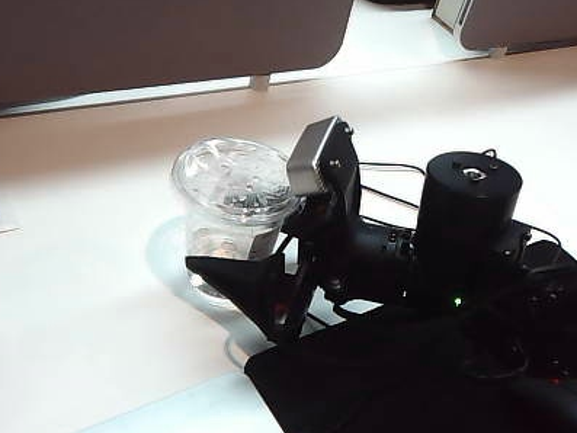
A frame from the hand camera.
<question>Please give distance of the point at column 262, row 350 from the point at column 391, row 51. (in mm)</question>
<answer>approx 584 mm</answer>
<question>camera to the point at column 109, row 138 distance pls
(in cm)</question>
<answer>It's 66.5 cm away.</answer>
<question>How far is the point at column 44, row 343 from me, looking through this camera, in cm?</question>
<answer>Roughly 47.0 cm from the viewpoint.</answer>
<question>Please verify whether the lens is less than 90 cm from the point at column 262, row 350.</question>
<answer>yes</answer>
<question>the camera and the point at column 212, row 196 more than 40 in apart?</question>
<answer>no</answer>
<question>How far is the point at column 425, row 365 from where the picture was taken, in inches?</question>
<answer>I'd say 20.0 in.</answer>
